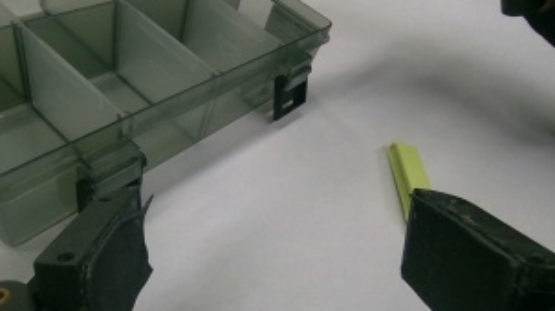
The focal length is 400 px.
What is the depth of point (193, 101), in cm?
16.1
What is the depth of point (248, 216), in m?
0.180
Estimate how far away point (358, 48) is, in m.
0.301
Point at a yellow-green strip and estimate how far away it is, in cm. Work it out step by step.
Location: (407, 171)
Edge pixels: (397, 183), (425, 175)
Size in the image = √((425 − 397)² + (183 − 175)²) = 29 px
Real size ≈ 1.5 cm
Depth = focal length × real size ÷ size in the image = 400 × 1.5 ÷ 29 = 20.7 cm
